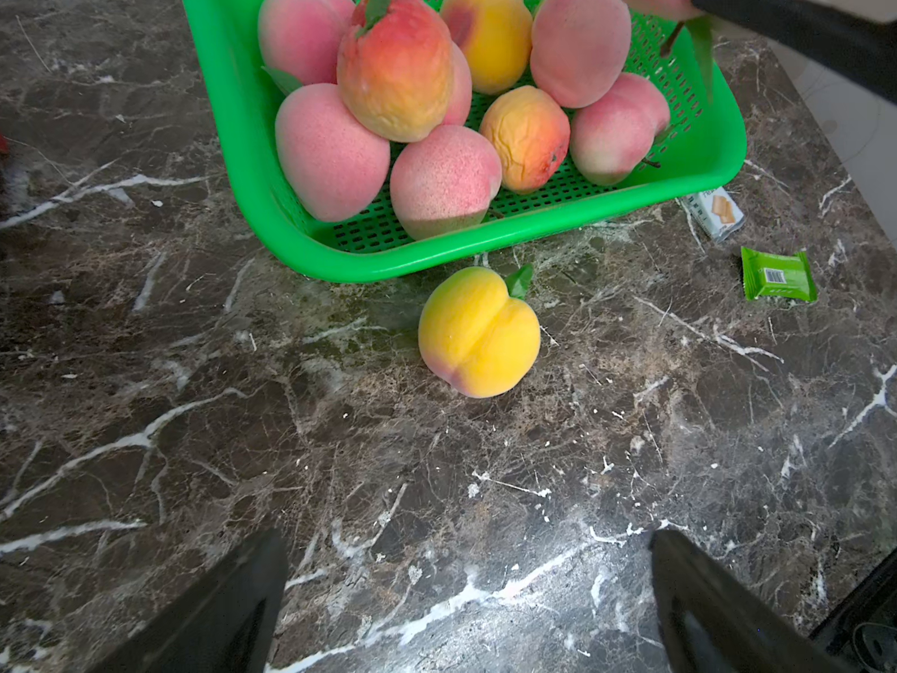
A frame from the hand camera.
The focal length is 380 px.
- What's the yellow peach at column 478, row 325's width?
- About 8 cm.
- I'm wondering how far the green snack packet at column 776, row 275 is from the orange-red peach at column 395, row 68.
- About 41 cm.
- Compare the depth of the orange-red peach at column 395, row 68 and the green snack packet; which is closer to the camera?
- The orange-red peach.
